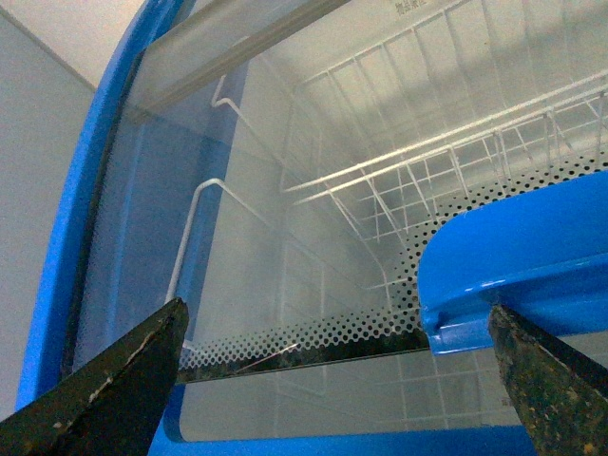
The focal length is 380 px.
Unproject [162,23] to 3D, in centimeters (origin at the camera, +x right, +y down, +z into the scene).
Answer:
(-13.7, -20.5, 36.6)

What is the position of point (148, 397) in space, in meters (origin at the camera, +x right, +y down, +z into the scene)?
(-0.033, 0.035, 0.081)

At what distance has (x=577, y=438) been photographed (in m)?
0.07

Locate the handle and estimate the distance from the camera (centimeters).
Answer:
(513, 267), 9.2 centimeters

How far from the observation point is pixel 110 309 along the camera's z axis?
22.9cm

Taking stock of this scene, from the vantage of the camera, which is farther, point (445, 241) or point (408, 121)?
point (408, 121)

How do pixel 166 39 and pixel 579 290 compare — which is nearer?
pixel 579 290

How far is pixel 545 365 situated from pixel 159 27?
41.0 cm

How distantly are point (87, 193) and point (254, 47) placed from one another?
149 mm

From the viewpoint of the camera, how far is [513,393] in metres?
0.09

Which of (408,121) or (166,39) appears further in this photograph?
(408,121)

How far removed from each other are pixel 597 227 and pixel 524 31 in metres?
0.41

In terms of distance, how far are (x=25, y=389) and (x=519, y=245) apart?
0.25 metres

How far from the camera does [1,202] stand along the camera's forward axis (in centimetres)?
44.1

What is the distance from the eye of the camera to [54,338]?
0.704 ft

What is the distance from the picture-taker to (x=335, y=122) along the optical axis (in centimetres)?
50.1

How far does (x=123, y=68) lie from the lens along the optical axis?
1.066ft

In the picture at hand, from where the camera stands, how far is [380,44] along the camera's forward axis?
44.7cm
